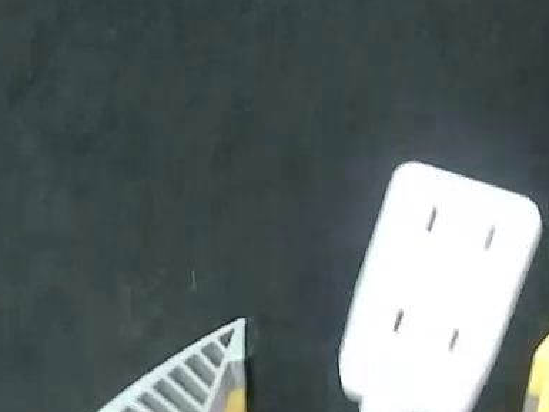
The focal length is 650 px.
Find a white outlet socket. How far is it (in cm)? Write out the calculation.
Location: (441, 290)
Endpoints: (357, 286), (504, 332)
Span in the image = sqrt((504 - 357)^2 + (332 - 286)^2) = 154 px
Real span ≈ 3.0 cm
Distance from the camera = focal length * real span / span in the image = 650 * 3.0 / 154 = 12.7 cm
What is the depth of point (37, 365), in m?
0.15
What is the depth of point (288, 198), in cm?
14.6
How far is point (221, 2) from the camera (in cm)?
14.1
